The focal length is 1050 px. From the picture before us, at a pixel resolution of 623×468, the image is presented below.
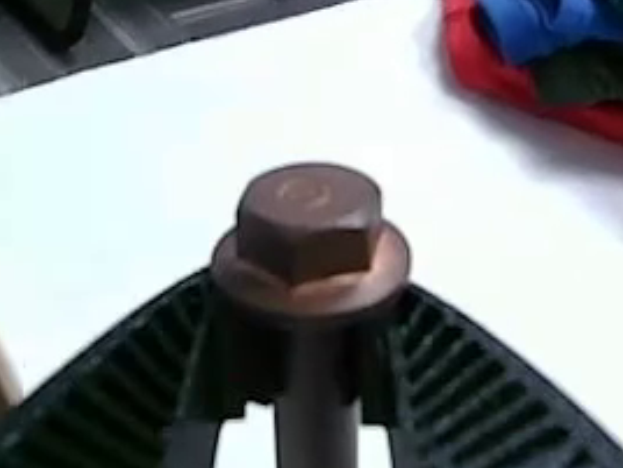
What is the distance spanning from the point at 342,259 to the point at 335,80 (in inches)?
15.32

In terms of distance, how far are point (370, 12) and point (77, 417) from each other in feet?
1.566

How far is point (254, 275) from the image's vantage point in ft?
0.421

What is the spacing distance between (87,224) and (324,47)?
0.174m

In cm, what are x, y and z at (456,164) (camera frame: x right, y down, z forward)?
(6.4, -3.1, 46.1)

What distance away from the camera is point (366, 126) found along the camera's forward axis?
47.8 centimetres

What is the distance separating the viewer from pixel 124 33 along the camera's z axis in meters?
1.872

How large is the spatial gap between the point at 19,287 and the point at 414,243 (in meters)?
0.150

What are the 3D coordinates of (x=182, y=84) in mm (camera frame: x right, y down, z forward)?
(-61, -70, 493)

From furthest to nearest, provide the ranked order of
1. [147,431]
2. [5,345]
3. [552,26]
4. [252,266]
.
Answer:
1. [552,26]
2. [5,345]
3. [252,266]
4. [147,431]

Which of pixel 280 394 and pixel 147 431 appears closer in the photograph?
pixel 147 431

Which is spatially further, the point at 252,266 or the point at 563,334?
the point at 563,334

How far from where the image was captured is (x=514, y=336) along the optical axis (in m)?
0.386

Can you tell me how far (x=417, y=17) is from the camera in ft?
1.830

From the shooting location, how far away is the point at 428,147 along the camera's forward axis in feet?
1.538

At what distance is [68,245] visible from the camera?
40.4cm

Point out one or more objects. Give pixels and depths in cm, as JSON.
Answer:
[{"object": "copper bolt", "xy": [305, 250], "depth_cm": 12.4}]

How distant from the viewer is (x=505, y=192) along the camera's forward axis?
44.8 centimetres
